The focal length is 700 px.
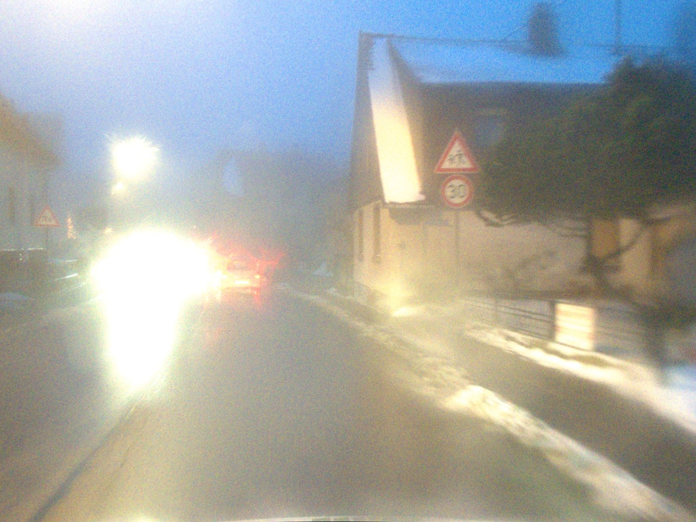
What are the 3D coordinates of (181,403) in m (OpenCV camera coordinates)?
(-1.75, 1.42, 7.33)

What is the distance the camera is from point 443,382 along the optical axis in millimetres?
8383

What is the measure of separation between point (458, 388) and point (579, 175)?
13.2 ft

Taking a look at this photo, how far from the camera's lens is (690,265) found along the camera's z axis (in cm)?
1443

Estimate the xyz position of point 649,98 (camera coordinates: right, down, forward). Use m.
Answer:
(4.06, -2.09, 9.55)

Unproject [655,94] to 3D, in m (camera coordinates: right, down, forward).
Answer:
(4.36, -2.25, 10.05)

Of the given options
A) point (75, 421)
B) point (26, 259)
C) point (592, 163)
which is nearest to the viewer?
point (75, 421)

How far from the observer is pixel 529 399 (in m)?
7.04

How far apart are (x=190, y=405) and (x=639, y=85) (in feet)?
22.7

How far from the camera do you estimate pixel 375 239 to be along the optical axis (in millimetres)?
18967

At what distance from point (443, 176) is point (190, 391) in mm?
7030

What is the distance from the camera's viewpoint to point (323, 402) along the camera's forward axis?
24.6 feet

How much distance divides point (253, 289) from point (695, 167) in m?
19.1

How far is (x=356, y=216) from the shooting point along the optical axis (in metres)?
23.2

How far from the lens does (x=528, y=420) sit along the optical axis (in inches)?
250

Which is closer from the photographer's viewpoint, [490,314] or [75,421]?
[75,421]

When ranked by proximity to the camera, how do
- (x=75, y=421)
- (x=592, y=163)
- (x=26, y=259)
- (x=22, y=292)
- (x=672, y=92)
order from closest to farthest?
(x=75, y=421) → (x=592, y=163) → (x=672, y=92) → (x=22, y=292) → (x=26, y=259)

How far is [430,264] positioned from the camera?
1660 cm

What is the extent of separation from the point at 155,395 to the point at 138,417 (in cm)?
111

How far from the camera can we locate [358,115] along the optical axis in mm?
21595

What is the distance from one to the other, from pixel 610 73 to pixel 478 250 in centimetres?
684

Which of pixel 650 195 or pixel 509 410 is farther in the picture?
pixel 650 195
